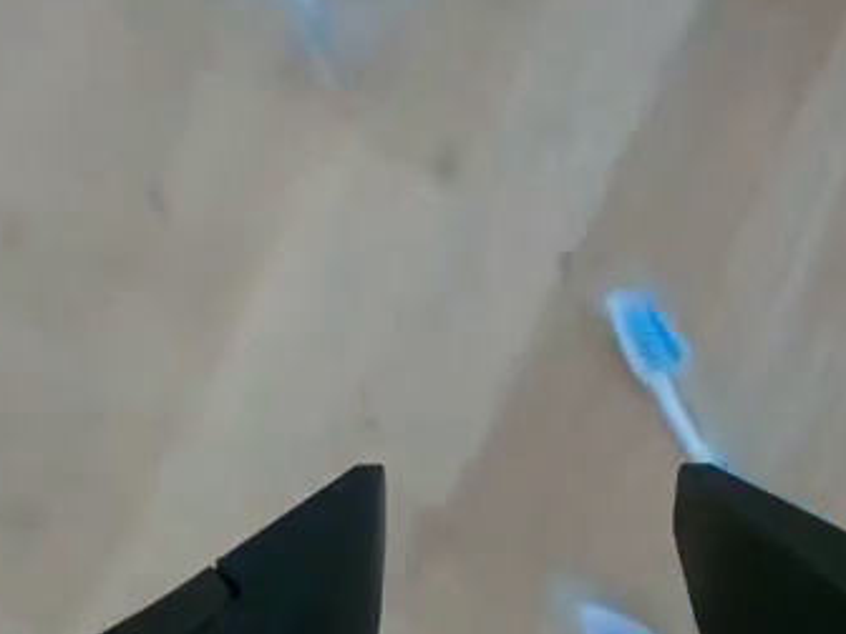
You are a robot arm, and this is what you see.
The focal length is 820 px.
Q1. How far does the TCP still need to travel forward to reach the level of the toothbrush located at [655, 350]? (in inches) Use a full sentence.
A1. Along the gripper's pointing direction, the toothbrush located at [655, 350] lies ahead of the fingertips by 6.2 inches.

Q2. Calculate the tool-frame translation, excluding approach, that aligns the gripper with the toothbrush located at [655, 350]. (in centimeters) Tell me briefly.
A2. Go 5.7 centimeters to the right and 3.7 centimeters down.

